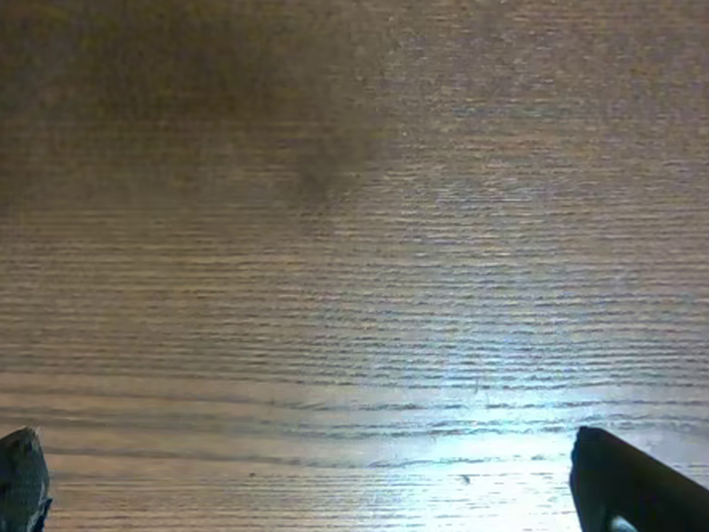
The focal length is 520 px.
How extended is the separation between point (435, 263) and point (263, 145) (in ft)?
0.20

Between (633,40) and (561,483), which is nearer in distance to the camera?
(633,40)

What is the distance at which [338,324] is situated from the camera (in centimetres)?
16.1

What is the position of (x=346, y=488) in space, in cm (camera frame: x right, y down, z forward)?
(-0.3, 7.4, 17.1)

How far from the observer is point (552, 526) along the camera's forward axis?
184 millimetres

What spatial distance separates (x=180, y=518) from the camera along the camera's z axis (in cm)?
16.5

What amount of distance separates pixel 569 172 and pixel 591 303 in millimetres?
42

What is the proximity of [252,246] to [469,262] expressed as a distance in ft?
0.22

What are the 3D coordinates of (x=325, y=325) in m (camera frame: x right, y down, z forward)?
(-0.009, 0.018, 0.160)

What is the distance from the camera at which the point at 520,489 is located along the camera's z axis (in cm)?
18.0

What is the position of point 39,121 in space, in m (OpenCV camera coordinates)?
(-0.090, -0.041, 0.138)

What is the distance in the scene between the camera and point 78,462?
0.515 feet

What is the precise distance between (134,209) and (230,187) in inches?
1.14

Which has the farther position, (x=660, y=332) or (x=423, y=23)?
(x=660, y=332)

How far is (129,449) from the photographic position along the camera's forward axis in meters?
0.16

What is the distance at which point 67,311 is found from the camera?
14.8cm

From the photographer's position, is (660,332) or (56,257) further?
(660,332)

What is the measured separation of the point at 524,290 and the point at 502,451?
55 millimetres

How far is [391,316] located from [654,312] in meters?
0.08

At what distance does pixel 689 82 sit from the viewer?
162 mm

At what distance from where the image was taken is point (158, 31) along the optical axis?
13.9 centimetres
